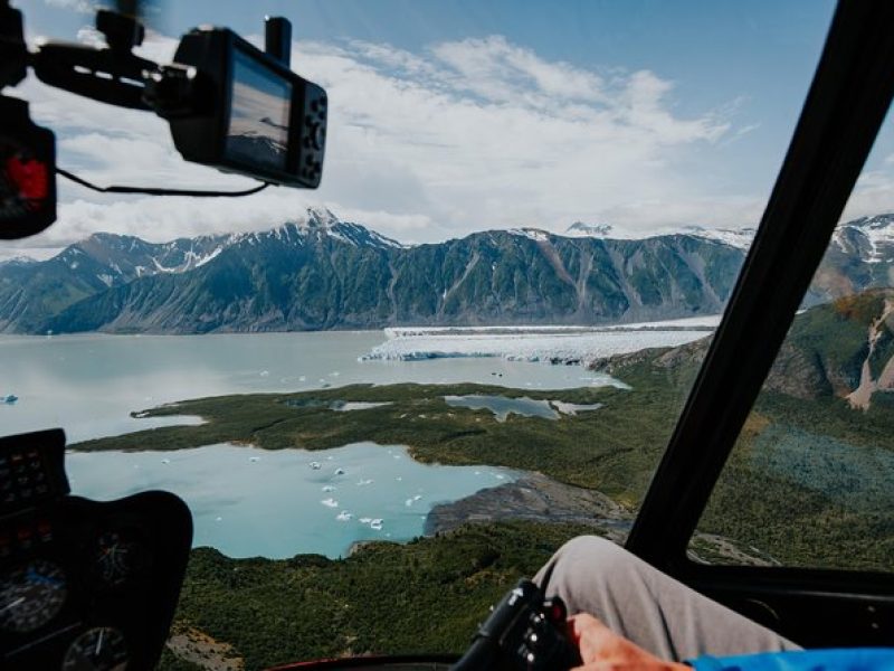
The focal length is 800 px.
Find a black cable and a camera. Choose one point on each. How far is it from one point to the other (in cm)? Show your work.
Black cable: at (159, 190), depth ≈ 65.6 cm
Camera: at (243, 110), depth ≈ 54.9 cm
Offset across the image ≈ 10.2 cm
Depth offset = 65.6 − 54.9 = 10.7 cm
Distance = √(offset across the image² + depth offset²) = √(10.2² + 10.7²) = 14.8 cm
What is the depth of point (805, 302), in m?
0.970
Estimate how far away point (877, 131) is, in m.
0.866
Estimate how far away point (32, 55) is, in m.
0.585
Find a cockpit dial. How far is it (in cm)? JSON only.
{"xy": [116, 558], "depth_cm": 84.1}
